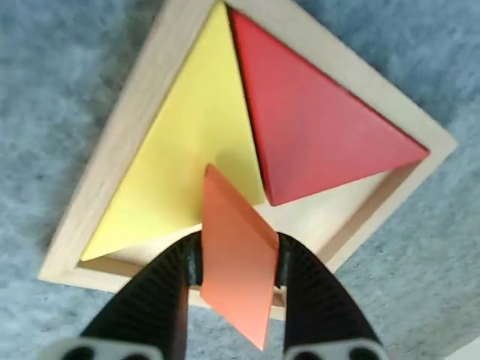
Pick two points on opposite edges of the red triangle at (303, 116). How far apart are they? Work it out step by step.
Physical size ~ 3.9 cm
Edges: (261, 175), (331, 79)
Apparent size = sqrt((331 - 261)**2 + (175 - 79)**2) = 119 px
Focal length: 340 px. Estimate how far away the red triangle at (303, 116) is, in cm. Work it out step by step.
Distance = focal length * physical size / apparent size = 340 * 3.9 / 119 = 11.1 cm
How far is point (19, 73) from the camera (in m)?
0.086
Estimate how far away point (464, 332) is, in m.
0.306
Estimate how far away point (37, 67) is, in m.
0.087
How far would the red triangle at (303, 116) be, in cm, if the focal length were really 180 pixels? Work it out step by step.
Distance = focal length * physical size / apparent size = 180 * 3.9 / 119 = 5.9 cm
